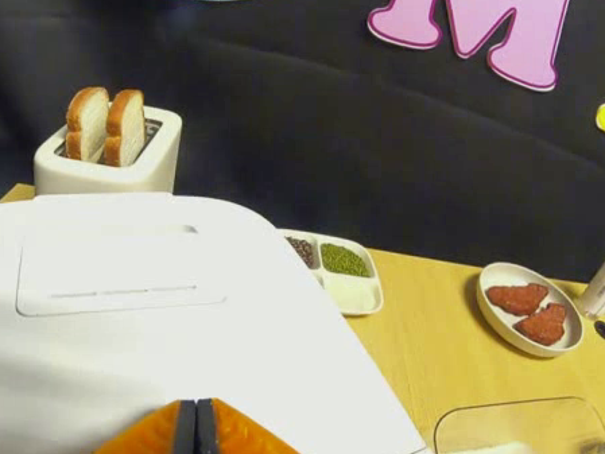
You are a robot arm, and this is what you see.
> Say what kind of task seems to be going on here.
preparing food
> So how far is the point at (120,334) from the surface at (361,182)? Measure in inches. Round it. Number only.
21
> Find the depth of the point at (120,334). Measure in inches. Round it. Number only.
7
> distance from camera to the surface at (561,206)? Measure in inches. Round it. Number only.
28
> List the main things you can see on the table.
toaster with bread, large white object, divided tray, bowl of meat, clear container
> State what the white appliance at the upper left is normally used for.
It is normally used for toasting slices of bread.
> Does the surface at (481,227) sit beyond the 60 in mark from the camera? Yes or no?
no
